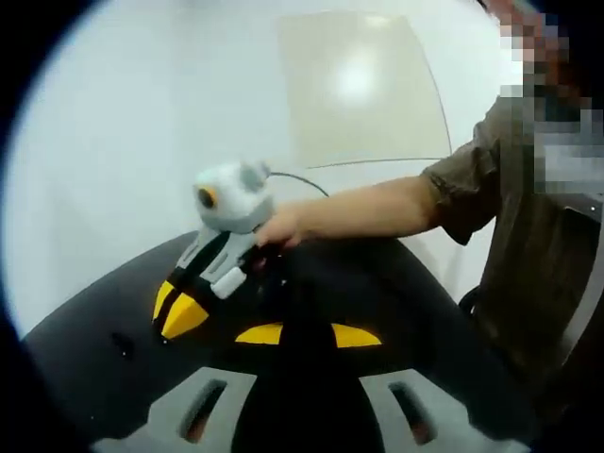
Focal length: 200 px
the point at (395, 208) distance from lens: 237 mm
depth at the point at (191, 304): 136 mm
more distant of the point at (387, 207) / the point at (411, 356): The point at (387, 207)
